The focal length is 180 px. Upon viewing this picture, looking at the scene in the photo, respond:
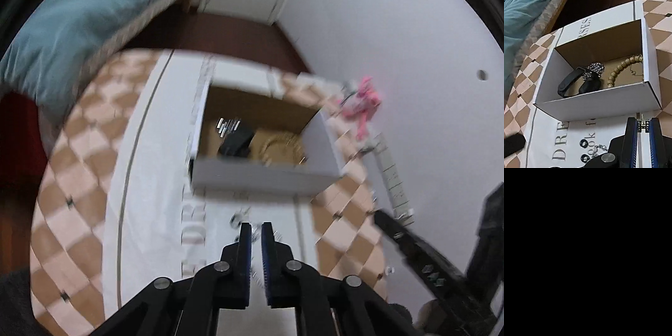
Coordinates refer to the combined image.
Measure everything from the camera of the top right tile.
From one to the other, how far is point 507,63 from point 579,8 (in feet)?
4.374

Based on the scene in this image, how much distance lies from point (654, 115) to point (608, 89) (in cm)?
7.9

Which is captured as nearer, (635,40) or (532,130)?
(635,40)

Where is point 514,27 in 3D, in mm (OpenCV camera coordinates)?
(-292, -201, 608)

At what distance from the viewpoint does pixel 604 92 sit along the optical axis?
209mm

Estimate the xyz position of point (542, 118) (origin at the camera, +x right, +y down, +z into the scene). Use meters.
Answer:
(-0.094, 0.067, 0.351)

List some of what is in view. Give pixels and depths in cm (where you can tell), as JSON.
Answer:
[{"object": "box", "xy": [598, 103], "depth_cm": 23.4}, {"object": "white sheet", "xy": [543, 141], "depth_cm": 31.7}, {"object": "chain", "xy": [595, 69]}, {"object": "black band", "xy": [571, 80]}, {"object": "bead bracelet", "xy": [622, 66]}]

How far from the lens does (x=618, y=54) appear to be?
0.316 m

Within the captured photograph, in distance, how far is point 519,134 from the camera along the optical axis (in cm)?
17.8

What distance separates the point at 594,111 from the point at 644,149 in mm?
90

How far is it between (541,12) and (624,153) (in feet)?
2.639

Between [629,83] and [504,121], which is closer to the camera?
[629,83]

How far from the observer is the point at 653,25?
327 millimetres

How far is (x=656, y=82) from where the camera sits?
0.738 ft

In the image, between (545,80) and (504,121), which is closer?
(545,80)

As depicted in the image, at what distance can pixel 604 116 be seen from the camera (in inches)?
10.51

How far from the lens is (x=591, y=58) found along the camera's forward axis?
0.339 m

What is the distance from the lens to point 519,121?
0.392 meters
